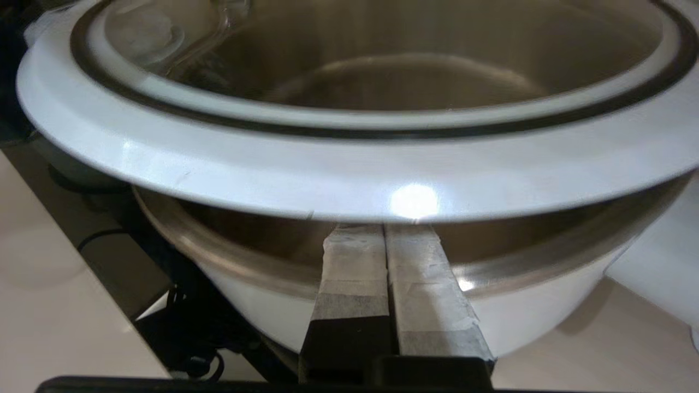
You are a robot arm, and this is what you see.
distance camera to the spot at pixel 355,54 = 13.4 inches
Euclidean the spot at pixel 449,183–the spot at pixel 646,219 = 3.7 inches
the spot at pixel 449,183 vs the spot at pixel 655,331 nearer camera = the spot at pixel 449,183
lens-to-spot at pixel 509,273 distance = 4.8 inches
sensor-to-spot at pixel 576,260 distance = 4.8 inches
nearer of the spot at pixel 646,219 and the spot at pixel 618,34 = the spot at pixel 646,219
